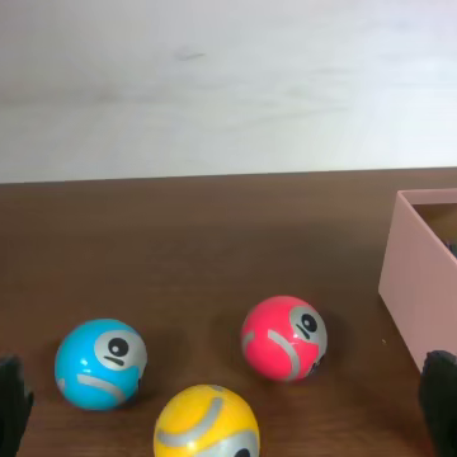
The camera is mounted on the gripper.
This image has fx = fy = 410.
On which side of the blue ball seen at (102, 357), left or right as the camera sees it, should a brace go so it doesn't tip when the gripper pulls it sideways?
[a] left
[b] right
[b]
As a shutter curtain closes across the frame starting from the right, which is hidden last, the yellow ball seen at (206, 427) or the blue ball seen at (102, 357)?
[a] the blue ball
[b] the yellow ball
[a]
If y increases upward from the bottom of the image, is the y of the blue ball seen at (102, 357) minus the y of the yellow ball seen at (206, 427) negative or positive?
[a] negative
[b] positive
[b]
